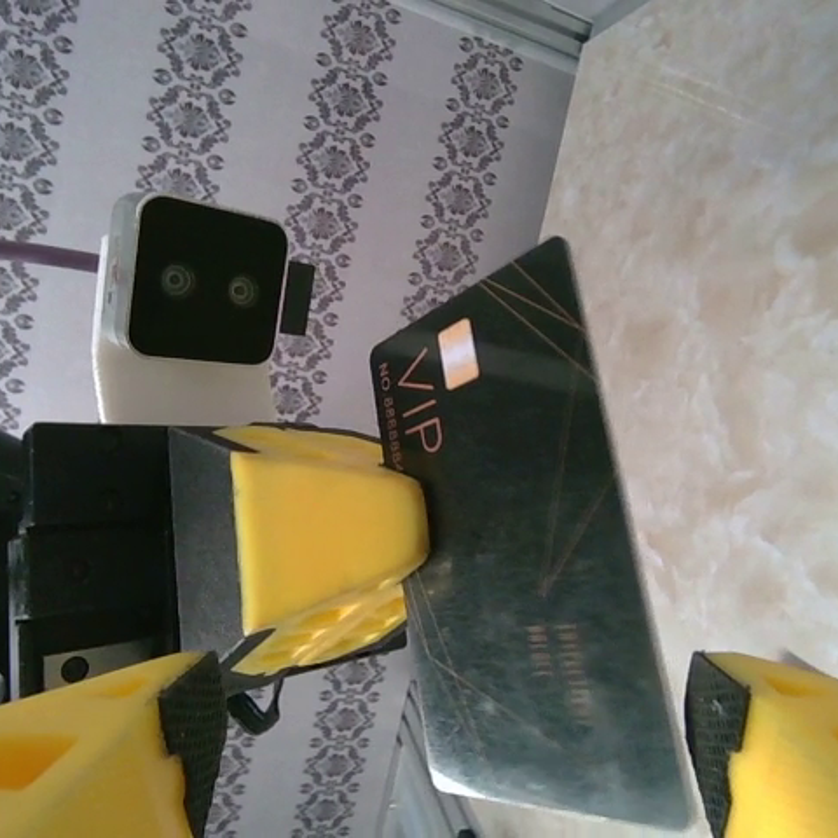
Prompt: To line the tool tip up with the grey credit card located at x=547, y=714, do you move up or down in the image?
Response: down

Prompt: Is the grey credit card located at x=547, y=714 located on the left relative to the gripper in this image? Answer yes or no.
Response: No.

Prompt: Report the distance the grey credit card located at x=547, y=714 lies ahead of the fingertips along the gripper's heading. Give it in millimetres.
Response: 8

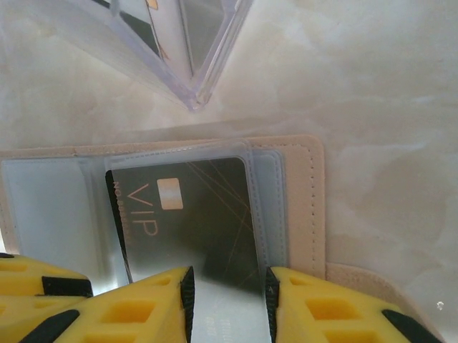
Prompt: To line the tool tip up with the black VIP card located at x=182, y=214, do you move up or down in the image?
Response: up

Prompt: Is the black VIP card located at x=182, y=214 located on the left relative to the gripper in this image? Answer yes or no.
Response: Yes.

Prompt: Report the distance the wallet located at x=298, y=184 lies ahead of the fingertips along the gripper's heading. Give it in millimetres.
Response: 10

